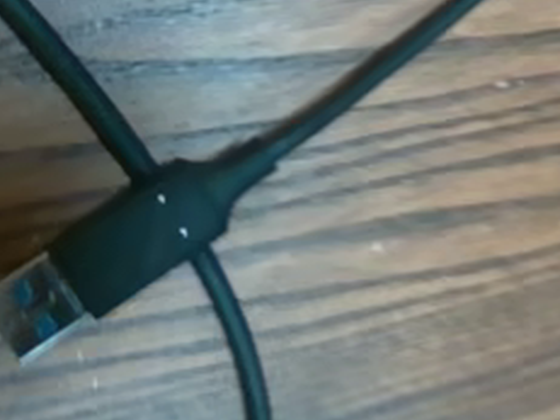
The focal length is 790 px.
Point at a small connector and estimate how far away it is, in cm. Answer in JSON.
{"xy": [30, 302], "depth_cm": 11.7}
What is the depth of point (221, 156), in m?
0.132
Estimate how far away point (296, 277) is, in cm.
14.0
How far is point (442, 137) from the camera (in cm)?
14.4
